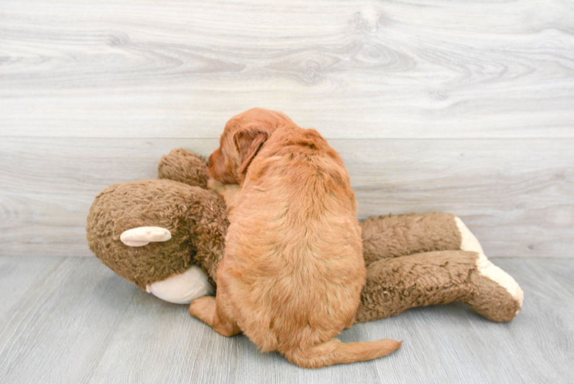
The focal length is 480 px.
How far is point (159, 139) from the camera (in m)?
0.736
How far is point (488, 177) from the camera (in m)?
0.772
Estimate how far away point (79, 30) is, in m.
0.695
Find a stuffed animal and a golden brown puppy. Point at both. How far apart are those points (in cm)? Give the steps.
Stuffed animal: pixel (197, 225), depth ≈ 64.6 cm
Golden brown puppy: pixel (287, 244), depth ≈ 54.3 cm
Offset in the image plane ≈ 12.1 cm
Depth offset = 64.6 − 54.3 = 10.3 cm
Distance = √(offset in the image plane² + depth offset²) = √(12.1² + 10.3²) = 15.9 cm
